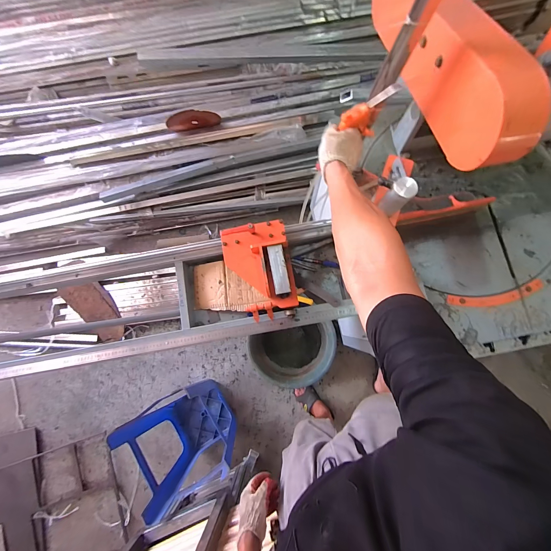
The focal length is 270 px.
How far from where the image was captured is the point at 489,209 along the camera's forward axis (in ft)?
2.433

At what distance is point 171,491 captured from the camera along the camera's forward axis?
3.369ft

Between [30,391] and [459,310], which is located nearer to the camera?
[459,310]

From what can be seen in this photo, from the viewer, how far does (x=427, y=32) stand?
1.516 ft

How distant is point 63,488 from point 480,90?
1.946m

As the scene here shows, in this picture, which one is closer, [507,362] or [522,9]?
[522,9]

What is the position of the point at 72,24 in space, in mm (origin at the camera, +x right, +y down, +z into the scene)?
(-1081, -1339, 1460)

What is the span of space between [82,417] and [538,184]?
1970mm

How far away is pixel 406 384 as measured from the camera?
0.240 m

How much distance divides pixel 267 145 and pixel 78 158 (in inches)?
38.78

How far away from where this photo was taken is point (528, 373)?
130.2cm

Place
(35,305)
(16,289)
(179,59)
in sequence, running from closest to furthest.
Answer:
(16,289) < (179,59) < (35,305)

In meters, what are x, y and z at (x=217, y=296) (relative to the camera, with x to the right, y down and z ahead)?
(-0.173, 0.062, 0.812)

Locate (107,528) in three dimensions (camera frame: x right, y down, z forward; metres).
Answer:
(-0.744, 1.119, 1.212)

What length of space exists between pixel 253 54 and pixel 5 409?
2.103 m

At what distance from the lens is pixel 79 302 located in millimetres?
1397

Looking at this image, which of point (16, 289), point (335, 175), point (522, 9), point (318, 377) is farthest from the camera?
point (318, 377)

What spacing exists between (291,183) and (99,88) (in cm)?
113.7

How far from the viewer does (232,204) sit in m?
1.469

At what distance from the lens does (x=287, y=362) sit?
1.349 meters

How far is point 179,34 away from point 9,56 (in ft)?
2.989

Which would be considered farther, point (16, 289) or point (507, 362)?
point (507, 362)

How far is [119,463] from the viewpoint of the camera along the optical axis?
1.260m
